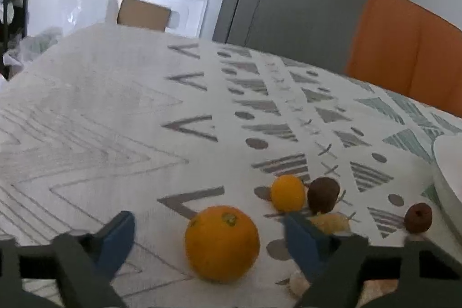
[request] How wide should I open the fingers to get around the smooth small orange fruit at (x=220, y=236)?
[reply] 1.5 in
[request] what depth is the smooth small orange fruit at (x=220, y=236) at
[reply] 6.1 in
